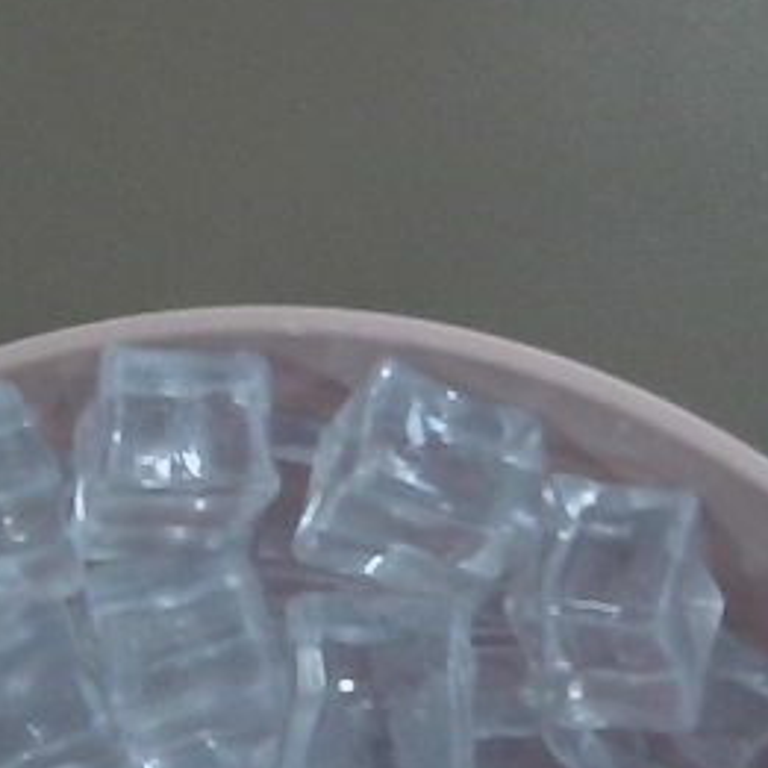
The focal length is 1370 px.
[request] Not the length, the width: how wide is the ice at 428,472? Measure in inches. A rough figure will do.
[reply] 1 inch
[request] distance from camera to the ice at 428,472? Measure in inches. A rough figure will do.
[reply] 7 inches
